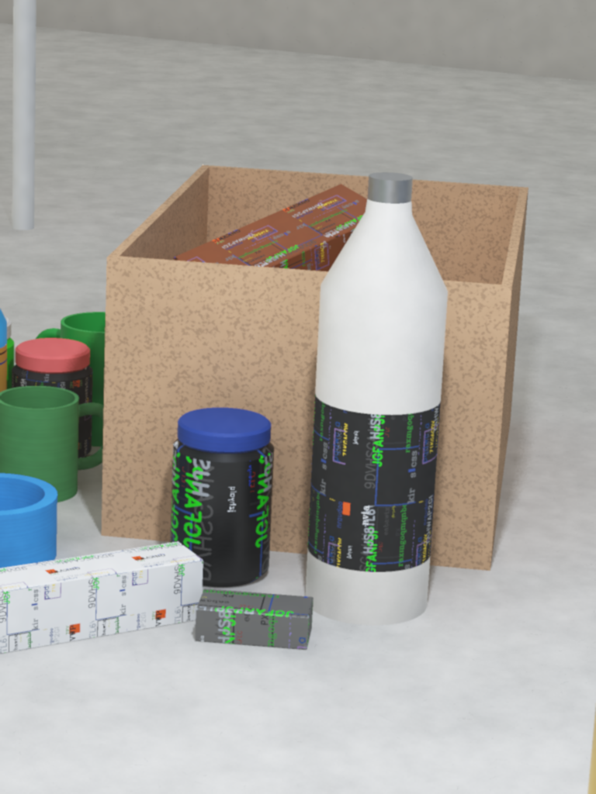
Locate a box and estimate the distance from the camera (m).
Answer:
(254, 619), 1.426 m

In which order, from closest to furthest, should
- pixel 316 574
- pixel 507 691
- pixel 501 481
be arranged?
pixel 507 691 < pixel 316 574 < pixel 501 481

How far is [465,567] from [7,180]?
154.4 centimetres

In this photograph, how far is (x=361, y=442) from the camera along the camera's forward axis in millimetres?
1439

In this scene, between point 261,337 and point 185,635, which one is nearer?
point 185,635

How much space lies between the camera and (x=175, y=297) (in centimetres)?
156.1

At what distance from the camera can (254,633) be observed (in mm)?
1429

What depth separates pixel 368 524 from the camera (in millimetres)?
1454

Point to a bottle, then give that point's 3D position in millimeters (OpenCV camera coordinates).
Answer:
[376, 417], at (54, 14, 1432)

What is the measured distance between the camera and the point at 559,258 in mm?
2642

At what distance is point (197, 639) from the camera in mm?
1434

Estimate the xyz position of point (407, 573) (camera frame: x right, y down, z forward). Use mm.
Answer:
(76, 124, 1473)

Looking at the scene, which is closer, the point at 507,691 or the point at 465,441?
the point at 507,691

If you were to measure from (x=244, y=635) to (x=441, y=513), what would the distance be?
0.222 meters

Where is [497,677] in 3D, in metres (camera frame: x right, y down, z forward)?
(0.133, 0.187, 1.400)

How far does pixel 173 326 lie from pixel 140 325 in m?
0.025

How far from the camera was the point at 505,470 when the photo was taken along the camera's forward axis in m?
1.821

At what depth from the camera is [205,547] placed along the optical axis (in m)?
1.518

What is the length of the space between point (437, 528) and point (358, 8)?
9.666 feet
